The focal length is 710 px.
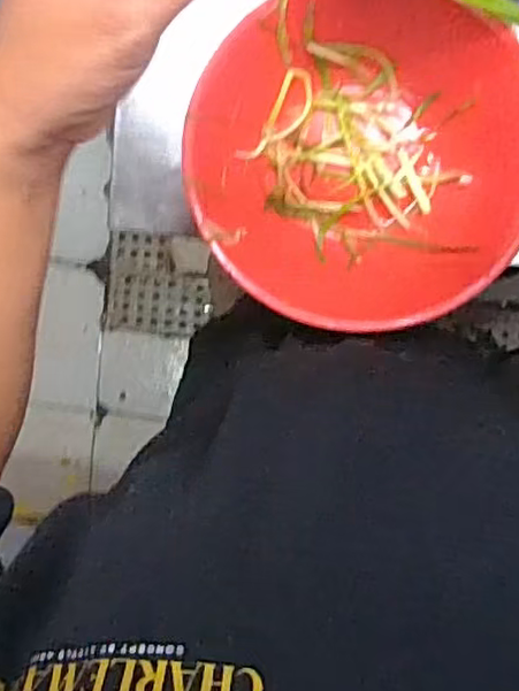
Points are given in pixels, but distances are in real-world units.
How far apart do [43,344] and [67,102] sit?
1.24 m

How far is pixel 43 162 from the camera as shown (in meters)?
0.28

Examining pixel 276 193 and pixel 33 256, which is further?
pixel 276 193

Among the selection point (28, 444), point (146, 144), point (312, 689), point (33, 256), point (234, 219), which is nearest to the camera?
point (33, 256)

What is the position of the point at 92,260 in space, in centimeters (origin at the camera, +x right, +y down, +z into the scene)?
(-35.0, -18.0, 144.4)

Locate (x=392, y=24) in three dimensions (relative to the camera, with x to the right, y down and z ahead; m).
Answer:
(0.088, -0.213, 0.459)

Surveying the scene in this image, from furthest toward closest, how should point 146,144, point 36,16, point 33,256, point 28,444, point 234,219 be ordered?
point 28,444
point 146,144
point 234,219
point 33,256
point 36,16

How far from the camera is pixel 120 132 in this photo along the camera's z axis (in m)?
0.51

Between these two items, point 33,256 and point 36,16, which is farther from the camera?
point 33,256

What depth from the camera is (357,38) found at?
46.6 cm

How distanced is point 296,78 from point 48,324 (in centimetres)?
107.7

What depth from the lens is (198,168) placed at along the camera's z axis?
1.472 feet

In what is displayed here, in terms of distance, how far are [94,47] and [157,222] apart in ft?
0.99

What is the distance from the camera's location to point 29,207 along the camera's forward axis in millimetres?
292

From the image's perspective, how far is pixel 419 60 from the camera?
0.47m

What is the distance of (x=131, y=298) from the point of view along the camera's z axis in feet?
4.76

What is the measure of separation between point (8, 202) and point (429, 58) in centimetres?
31.2

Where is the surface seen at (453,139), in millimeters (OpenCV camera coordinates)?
(131, -141, 484)

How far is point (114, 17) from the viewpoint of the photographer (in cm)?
23.0

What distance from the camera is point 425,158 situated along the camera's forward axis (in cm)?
49.7

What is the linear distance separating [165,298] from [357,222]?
982 mm

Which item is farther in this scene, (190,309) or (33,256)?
(190,309)

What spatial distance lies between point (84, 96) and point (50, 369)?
1.26m
